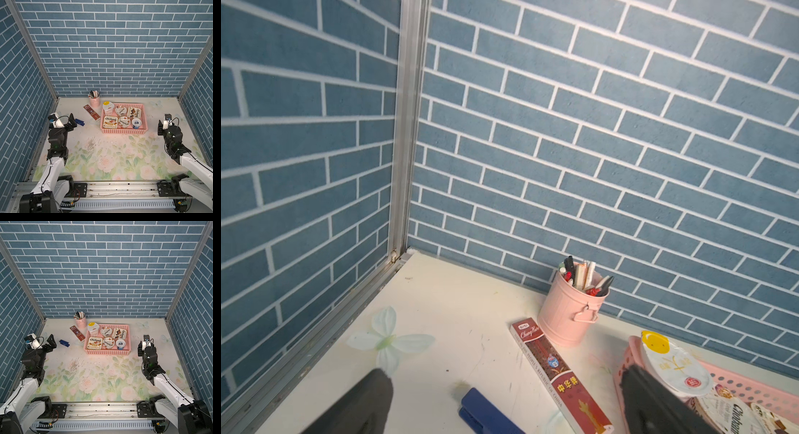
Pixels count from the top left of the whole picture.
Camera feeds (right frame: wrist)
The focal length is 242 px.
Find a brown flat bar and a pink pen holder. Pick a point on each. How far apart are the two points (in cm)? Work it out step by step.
Brown flat bar: pixel (559, 375), depth ≈ 37.3 cm
Pink pen holder: pixel (569, 316), depth ≈ 41.4 cm
Gap across the image ≈ 7.6 cm
Depth gap = 41.4 - 37.3 = 4.1 cm
Straight-line distance = sqrt(gap across the image^2 + depth gap^2) = sqrt(7.6^2 + 4.1^2) = 8.6 cm
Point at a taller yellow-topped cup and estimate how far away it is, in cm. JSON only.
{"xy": [672, 368], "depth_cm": 32.6}
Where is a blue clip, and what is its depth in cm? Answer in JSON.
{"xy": [485, 412], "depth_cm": 28.7}
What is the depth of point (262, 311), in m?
0.290
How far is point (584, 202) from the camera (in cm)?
49.7
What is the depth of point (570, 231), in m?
0.525
